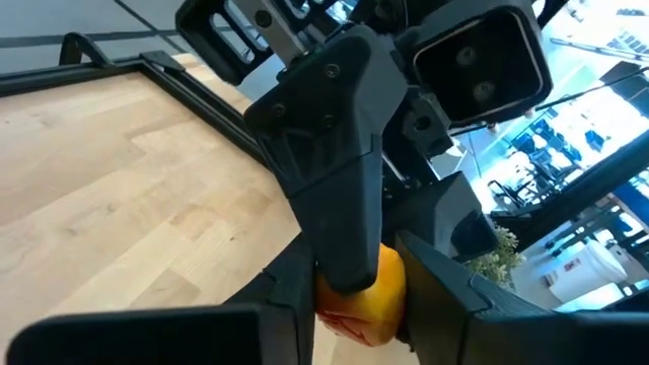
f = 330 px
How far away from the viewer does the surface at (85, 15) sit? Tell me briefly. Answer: The depth of the surface at (85, 15) is 211.5 cm.
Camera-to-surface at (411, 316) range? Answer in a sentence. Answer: From where the picture was taken, the surface at (411, 316) is about 8.8 cm away.
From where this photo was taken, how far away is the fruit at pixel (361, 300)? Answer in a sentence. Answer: The fruit at pixel (361, 300) lies at roughly 8.4 cm from the camera.
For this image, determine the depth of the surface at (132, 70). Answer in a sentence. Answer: Seen from the camera, the surface at (132, 70) lies at a depth of 58.5 cm.
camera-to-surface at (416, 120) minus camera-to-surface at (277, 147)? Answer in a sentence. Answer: Subtracting the depth of the surface at (277, 147) from that of the surface at (416, 120) gives 2.5 cm.
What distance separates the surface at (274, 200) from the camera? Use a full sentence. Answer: The camera's distance to the surface at (274, 200) comes out to 57.4 cm.
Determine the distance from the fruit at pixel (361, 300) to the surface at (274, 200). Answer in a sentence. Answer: Measured point to point, the fruit at pixel (361, 300) and the surface at (274, 200) are 50.0 cm apart.
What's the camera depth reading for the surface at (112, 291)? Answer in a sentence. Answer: Along the camera's viewing axis, the surface at (112, 291) is 33.1 cm out.
